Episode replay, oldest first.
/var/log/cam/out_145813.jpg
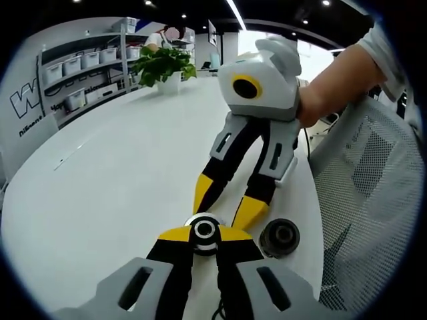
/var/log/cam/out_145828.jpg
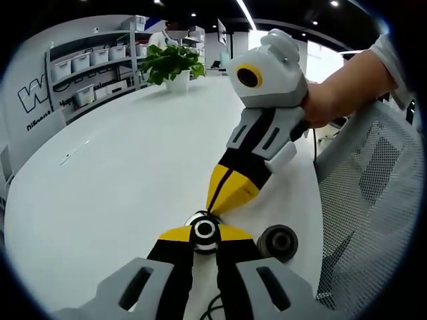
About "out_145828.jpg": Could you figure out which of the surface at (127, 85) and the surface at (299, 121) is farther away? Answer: surface at (127, 85)
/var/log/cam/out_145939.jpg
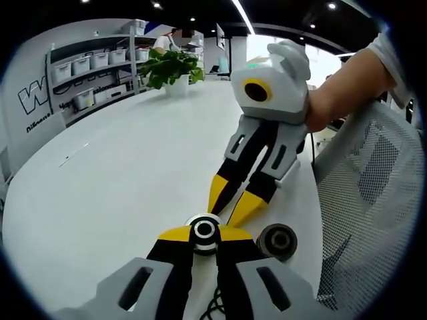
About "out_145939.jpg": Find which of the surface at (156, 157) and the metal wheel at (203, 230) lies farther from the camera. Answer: surface at (156, 157)
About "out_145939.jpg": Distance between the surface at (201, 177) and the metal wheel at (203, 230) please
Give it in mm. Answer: 92
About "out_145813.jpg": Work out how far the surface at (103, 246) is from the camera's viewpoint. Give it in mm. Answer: 107
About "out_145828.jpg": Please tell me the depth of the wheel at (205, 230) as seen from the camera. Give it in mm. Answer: 122
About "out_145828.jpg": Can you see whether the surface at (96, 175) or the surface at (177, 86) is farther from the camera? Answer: surface at (177, 86)
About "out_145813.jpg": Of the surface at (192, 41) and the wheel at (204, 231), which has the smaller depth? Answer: wheel at (204, 231)
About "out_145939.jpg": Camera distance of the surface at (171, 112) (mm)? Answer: 470
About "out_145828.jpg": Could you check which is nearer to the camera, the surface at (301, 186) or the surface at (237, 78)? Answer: surface at (237, 78)
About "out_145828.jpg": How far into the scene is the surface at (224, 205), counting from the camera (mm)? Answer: 127
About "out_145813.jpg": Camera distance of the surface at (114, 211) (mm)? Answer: 148
